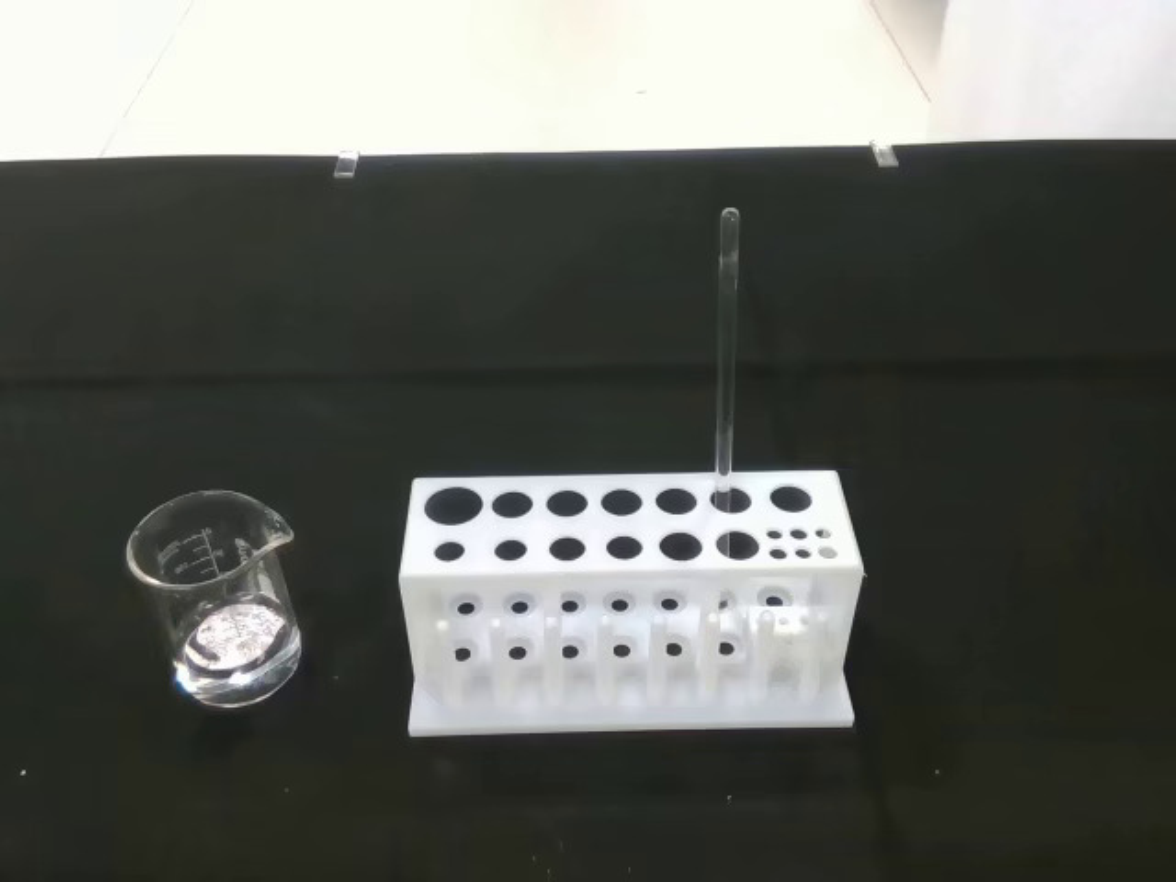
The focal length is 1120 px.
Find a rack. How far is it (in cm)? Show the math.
Location: (625, 588)
Opposite edges: (403, 606), (857, 596)
Size in pixels = sqrt((857 - 403)^2 + (606 - 596)^2) = 454 px
True size ≈ 22.7 cm
Distance from the camera = focal length * true size / size in pixels = 1120 * 22.7 / 454 = 56.0 cm
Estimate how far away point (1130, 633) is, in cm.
63.1
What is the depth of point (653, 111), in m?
2.577
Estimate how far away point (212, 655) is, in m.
0.578
